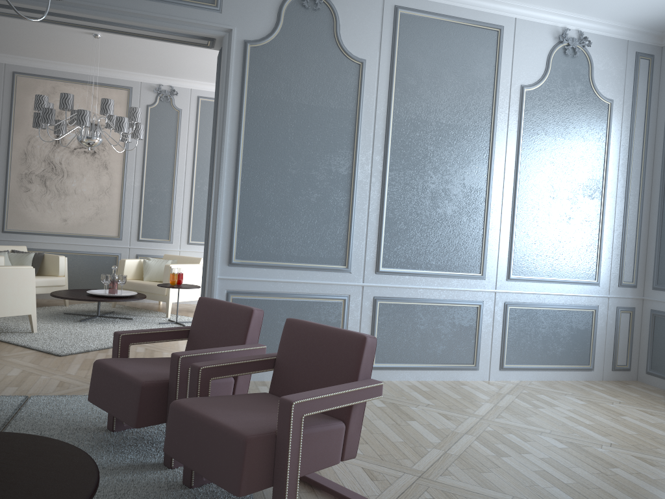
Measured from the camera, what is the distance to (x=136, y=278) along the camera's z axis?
21.2 feet

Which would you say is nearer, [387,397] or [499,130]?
[387,397]

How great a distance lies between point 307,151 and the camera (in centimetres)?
380

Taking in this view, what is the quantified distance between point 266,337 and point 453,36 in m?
2.46

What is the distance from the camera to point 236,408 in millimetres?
2010

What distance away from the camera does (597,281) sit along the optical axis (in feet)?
14.6

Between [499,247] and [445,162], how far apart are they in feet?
2.46

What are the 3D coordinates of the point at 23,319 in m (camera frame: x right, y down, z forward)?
(-2.81, 0.73, 5.24)

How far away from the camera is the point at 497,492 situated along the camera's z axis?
2.31 meters

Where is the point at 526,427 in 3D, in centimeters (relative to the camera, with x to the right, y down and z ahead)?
(107, 104, 318)

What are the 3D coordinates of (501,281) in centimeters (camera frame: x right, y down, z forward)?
(124, 30, 423)

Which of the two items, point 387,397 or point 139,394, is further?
point 387,397

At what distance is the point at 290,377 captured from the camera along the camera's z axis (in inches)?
90.0

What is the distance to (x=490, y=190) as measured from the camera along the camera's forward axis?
4.17m

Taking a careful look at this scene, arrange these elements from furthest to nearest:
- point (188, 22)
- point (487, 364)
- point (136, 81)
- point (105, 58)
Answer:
point (136, 81), point (105, 58), point (487, 364), point (188, 22)

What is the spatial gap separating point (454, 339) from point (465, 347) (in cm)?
11

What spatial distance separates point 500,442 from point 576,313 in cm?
187

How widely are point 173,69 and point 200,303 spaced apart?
449 cm

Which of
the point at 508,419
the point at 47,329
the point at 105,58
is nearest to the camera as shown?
the point at 508,419

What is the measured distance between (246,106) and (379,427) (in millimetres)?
2112

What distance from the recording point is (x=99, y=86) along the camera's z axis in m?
6.81

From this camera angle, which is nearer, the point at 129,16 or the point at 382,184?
the point at 129,16

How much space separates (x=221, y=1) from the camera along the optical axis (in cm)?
362
